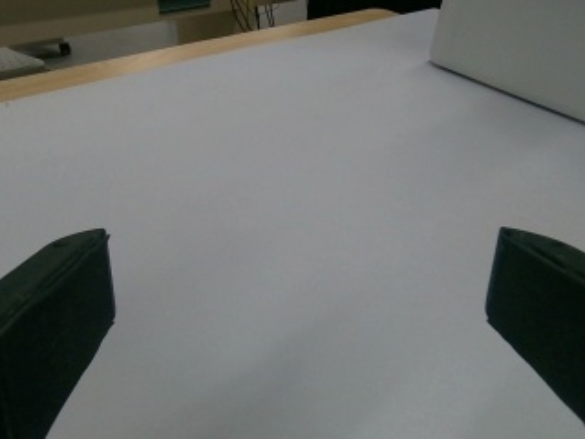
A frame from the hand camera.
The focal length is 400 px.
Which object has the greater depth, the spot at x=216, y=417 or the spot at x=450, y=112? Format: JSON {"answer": "spot at x=450, y=112"}
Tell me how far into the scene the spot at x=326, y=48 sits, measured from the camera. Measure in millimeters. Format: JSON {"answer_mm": 462}
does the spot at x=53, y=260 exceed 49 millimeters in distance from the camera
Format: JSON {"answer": true}
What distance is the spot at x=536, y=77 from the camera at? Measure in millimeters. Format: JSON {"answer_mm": 377}
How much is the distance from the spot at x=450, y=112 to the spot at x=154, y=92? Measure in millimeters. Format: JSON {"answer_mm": 264}
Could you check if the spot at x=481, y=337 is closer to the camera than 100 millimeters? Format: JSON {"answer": false}
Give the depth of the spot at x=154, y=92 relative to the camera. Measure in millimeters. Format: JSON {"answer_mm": 343}
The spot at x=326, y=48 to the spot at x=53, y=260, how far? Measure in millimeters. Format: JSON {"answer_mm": 449}
